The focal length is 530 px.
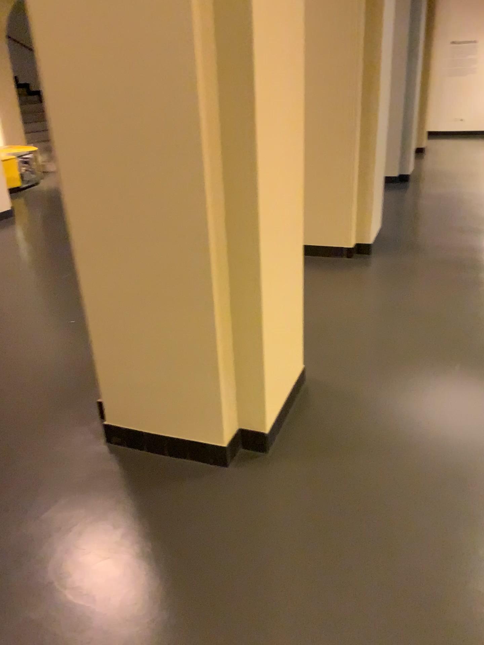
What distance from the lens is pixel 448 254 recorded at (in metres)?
4.33

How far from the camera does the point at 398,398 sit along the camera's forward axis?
96.0 inches

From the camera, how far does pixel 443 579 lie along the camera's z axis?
156 cm

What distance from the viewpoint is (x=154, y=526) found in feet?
5.92

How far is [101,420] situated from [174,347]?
0.64 meters

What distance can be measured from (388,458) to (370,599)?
2.09 ft

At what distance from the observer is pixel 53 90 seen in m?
1.78

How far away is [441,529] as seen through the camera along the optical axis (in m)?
1.73

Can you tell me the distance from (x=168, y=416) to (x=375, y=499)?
2.71 ft

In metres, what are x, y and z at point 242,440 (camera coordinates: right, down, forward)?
(0.00, 0.50, 2.13)

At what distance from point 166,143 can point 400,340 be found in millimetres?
1862

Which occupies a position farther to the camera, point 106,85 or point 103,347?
point 103,347

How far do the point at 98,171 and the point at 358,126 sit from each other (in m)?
2.78

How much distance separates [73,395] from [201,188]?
1.42m

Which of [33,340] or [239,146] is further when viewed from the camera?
[33,340]

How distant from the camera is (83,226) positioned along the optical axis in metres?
1.89

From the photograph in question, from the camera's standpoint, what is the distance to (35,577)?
1.64 meters

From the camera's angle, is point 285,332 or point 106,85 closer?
point 106,85

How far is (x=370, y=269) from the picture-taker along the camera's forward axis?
4.08 meters

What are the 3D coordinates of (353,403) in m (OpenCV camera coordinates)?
(0.51, 0.40, 2.42)

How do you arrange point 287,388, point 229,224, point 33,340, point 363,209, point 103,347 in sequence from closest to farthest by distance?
1. point 229,224
2. point 103,347
3. point 287,388
4. point 33,340
5. point 363,209

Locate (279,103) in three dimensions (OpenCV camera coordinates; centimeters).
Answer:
(13, -72, 181)

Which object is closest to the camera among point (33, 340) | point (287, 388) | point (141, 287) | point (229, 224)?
point (229, 224)
